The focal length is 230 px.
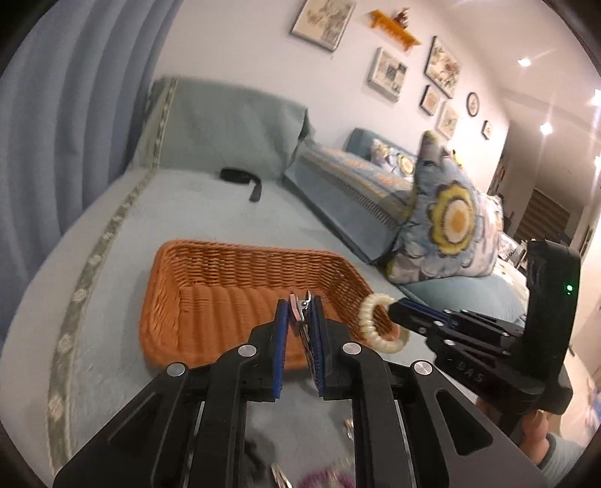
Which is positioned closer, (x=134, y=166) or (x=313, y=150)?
(x=134, y=166)

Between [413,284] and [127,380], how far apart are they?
0.580 meters

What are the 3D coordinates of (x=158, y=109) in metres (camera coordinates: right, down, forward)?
(-0.629, -0.619, 0.740)

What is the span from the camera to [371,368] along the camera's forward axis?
65 mm

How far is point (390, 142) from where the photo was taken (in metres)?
1.341

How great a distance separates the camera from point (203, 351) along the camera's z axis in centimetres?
21.4

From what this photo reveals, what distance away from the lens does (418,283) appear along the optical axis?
511 mm

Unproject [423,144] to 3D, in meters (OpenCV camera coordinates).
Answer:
(0.291, -0.247, 0.452)

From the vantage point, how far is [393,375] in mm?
65

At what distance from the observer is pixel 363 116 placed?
51.49 inches

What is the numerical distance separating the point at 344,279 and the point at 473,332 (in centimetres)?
23.0

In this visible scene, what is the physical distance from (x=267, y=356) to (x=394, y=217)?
572mm

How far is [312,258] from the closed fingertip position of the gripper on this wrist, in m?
0.242

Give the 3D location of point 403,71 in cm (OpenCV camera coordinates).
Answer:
(74.4, -127.5, 117.5)

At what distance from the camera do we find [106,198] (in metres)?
0.469

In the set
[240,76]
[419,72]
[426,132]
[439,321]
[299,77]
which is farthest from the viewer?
[419,72]

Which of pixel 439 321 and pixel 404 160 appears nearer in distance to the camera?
pixel 439 321

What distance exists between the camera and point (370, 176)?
2.339 feet

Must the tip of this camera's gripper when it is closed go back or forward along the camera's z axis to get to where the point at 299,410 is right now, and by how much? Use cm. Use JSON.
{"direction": "forward", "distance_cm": 6.9}

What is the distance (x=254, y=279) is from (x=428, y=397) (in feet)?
1.004

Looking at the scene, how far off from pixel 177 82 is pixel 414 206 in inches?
42.69

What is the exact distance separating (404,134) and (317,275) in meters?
1.630

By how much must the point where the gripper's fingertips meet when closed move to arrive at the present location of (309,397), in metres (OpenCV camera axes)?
(0.011, 0.129, 0.085)

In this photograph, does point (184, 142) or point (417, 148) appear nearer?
point (184, 142)

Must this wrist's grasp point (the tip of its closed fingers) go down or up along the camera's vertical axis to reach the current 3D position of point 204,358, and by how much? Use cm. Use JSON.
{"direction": "down", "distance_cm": 5.5}

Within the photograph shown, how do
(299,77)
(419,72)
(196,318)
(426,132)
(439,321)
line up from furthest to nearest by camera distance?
(419,72) → (299,77) → (426,132) → (196,318) → (439,321)

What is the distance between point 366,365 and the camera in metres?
0.067
